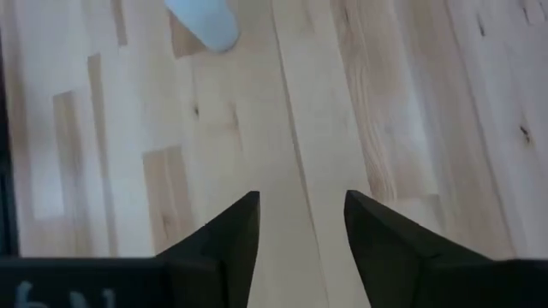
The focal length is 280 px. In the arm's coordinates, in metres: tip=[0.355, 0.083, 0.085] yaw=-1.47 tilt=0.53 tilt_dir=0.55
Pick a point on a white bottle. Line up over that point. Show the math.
White bottle: pixel (206, 16)
Spot straight below the gripper: (323, 194)
Error right in the image: about -0.069 m
Error up in the image: about 0.116 m
Image right, in the arm's axes = (cos(yaw), sin(yaw)) = (cos(-1.47), sin(-1.47)) = (0.101, -0.995)
Image up, in the arm's axes = (-sin(yaw), cos(yaw)) = (0.995, 0.101)
Move = error right * image right + error up * image up = -0.069 * (0.101, -0.995) + 0.116 * (0.995, 0.101) = (0.108, 0.080) m
New position = tip + move = (0.355, 0.083) + (0.108, 0.080) = (0.463, 0.163) m
Distance to move = sqrt(0.108^2 + 0.080^2) = 0.134 m
Lined up before moving (within 0.02 m)? 0.134 >= 0.02, so no
